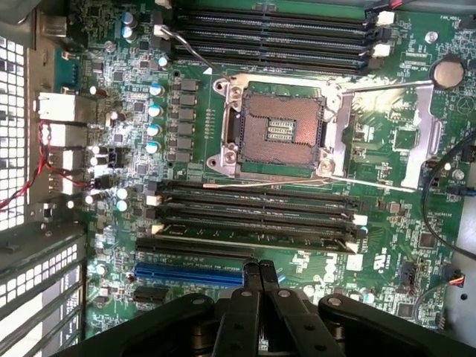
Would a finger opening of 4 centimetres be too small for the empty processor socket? yep
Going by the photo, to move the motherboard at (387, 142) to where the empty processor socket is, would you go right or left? left
